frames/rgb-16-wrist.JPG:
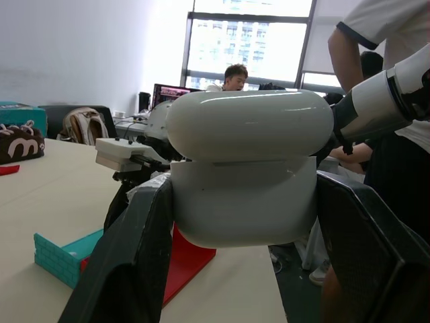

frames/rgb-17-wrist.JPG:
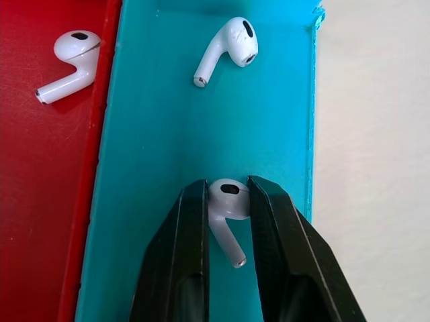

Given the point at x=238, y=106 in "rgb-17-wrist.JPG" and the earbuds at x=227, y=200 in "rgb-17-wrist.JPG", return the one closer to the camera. The earbuds at x=227, y=200 in "rgb-17-wrist.JPG"
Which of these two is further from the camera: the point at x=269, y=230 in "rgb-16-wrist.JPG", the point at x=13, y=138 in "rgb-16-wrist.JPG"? The point at x=13, y=138 in "rgb-16-wrist.JPG"
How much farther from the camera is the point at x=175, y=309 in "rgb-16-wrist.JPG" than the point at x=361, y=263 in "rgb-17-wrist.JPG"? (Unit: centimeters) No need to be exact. 15 cm
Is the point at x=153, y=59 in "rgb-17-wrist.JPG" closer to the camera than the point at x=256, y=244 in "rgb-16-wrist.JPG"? No
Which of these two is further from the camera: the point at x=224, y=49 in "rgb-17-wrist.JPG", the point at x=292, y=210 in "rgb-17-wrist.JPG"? The point at x=224, y=49 in "rgb-17-wrist.JPG"
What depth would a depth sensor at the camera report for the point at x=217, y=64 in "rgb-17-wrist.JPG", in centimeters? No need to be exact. 12 cm
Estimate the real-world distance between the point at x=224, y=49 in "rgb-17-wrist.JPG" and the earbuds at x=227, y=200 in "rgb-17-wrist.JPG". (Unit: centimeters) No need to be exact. 6 cm
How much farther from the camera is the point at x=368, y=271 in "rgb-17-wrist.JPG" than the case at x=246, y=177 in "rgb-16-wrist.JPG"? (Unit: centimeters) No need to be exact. 2 cm
